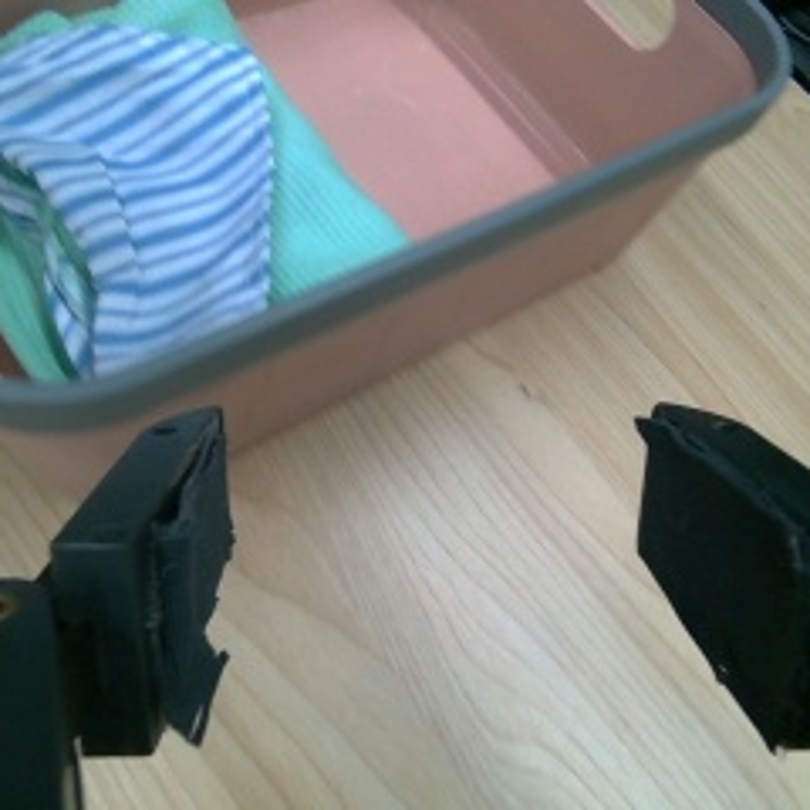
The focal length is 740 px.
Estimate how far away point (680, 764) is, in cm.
21.5
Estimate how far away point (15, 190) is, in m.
0.234
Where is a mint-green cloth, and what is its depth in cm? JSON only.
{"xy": [332, 231], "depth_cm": 24.1}
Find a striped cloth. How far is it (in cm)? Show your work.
Pixel: (102, 129)
Opposite edges: (10, 242), (269, 113)
Apparent size = √((269 − 10)² + (242 − 113)²) = 289 px
True size ≈ 9.5 cm
Distance from the camera = focal length × true size / apparent size = 740 × 9.5 / 289 = 24.3 cm
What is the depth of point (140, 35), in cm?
24.7
